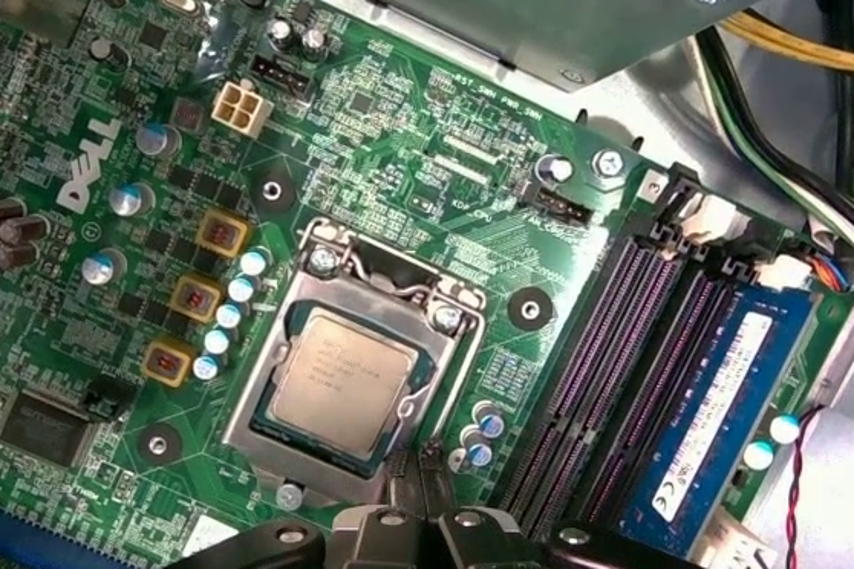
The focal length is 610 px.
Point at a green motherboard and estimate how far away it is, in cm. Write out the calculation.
Location: (383, 141)
Edges: (105, 553), (354, 19)
Apparent size = √((354 - 105)² + (553 - 19)²) = 589 px
Actual size ≈ 15.9 cm
Depth = focal length × actual size / apparent size = 610 × 15.9 / 589 = 16.5 cm
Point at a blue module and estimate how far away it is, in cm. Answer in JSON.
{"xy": [709, 430], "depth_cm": 14.3}
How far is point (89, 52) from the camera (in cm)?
14.5
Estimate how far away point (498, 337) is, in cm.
16.3
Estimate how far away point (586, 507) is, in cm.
16.1
